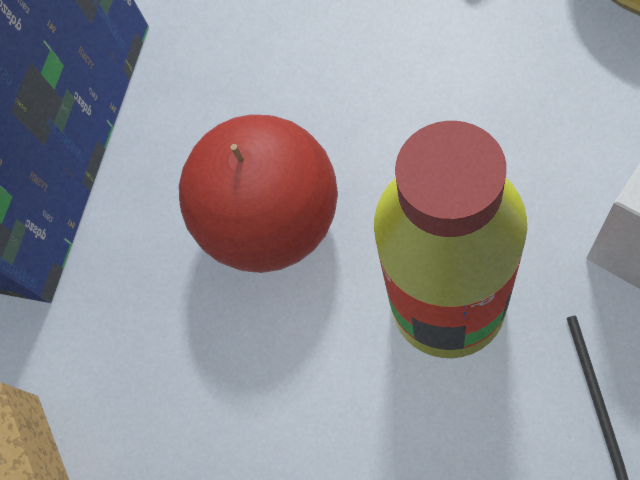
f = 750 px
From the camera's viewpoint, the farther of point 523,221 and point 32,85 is point 32,85.
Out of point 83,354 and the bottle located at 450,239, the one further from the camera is point 83,354.
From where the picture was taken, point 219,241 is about 293 mm away.
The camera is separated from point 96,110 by 358 mm.
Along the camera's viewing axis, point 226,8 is 394 mm out.
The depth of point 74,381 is 329 mm.
